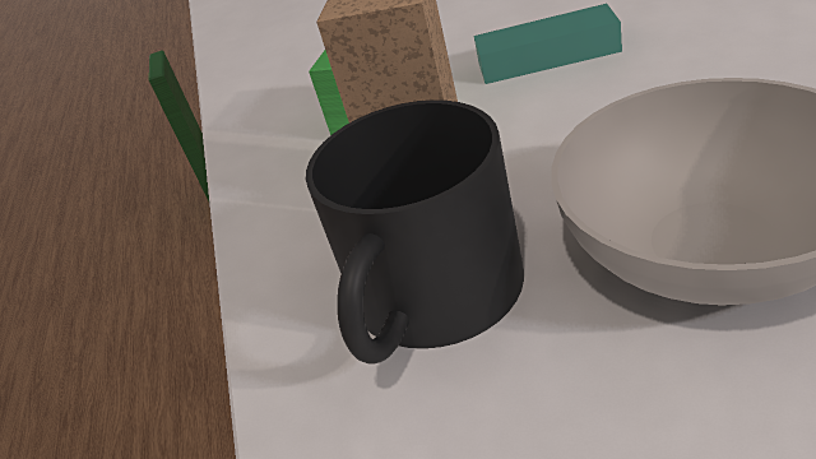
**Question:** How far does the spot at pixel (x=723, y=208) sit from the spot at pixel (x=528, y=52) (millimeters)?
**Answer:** 194 mm

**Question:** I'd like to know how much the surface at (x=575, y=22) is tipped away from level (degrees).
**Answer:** 0°

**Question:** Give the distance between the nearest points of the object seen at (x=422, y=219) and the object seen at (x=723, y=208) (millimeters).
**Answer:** 18 mm

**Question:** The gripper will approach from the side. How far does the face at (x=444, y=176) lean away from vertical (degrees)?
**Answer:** 0°

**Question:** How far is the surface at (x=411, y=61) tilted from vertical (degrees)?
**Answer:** 0°

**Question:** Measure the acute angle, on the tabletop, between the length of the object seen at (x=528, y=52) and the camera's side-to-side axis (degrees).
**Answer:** 3°

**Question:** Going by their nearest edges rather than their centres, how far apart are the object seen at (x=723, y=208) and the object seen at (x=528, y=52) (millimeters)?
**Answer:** 138 mm

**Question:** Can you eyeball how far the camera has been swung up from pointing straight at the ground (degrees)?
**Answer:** 53°

